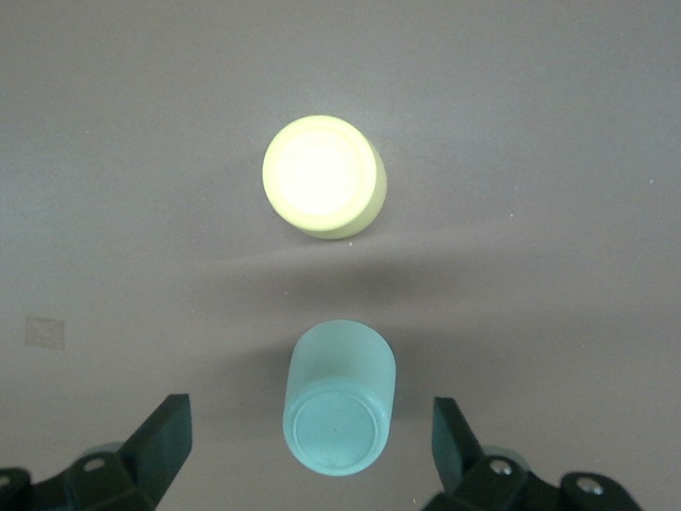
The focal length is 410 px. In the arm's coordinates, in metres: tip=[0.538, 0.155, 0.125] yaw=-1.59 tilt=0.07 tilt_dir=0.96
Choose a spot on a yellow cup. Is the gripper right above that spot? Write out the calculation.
Yellow cup: at (321, 177)
Where the gripper would land: (332, 342)
Offset right in the image ~ -0.001 m
Offset up in the image ~ 0.095 m
Image right, in the arm's axes = (cos(yaw), sin(yaw)) = (cos(-1.59), sin(-1.59)) = (-0.019, -1.000)
Image up, in the arm's axes = (-sin(yaw), cos(yaw)) = (1.000, -0.019)
Move = offset right * image right + offset up * image up = -0.001 * (-0.019, -1.000) + 0.095 * (1.000, -0.019) = (0.095, -0.001) m
New position = tip + move = (0.538, 0.155) + (0.095, -0.001) = (0.633, 0.154) m
Distance to move = sqrt(0.095**2 + (-0.001)**2) = 0.095 m
Lined up (within 0.02 m)? 0.095 >= 0.02, so no
